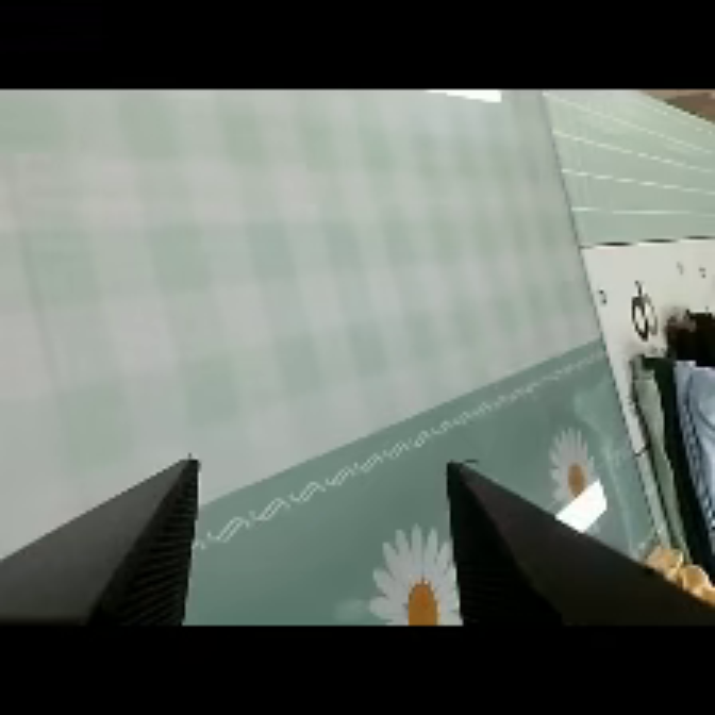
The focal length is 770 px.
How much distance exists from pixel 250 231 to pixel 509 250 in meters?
0.368

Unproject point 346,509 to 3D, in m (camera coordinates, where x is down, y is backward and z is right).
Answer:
(0.092, -0.504, 0.009)

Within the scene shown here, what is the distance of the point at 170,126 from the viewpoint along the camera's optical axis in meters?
0.454

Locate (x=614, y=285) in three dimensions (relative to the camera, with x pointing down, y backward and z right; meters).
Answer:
(-0.109, -0.992, 0.364)

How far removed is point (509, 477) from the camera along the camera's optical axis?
676 mm

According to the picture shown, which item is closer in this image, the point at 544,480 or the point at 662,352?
the point at 544,480

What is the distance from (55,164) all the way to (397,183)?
0.320 metres

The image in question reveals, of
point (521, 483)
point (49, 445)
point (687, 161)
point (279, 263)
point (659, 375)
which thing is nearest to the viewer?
point (49, 445)

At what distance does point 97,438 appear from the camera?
0.376m

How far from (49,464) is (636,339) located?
2.787ft

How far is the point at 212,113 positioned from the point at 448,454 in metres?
0.312

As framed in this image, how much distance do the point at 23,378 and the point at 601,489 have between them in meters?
0.649

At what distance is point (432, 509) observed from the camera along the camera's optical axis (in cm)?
57.9

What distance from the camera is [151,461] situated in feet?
1.303

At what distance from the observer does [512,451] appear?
0.693 m

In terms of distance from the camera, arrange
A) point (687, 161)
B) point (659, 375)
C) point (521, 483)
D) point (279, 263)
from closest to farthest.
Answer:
point (279, 263) → point (521, 483) → point (659, 375) → point (687, 161)

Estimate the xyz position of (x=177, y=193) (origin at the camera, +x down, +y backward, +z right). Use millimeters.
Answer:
(-103, -448, -91)

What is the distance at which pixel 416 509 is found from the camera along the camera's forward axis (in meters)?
0.563

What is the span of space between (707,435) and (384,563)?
0.603 m

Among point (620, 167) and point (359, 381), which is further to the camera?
point (620, 167)

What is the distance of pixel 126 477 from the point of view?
38.3cm

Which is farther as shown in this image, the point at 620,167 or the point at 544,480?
the point at 620,167

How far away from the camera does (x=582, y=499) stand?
78.0 centimetres
